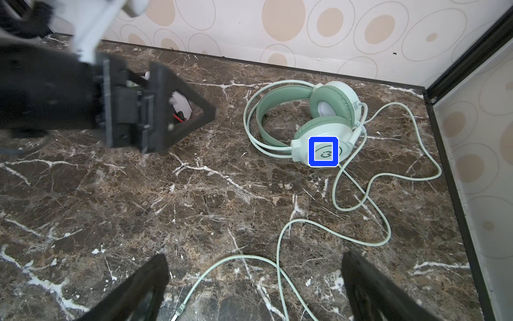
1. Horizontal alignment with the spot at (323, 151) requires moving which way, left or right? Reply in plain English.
Hmm, right.
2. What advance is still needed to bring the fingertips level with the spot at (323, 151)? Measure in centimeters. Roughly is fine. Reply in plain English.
Something like 22 centimetres.
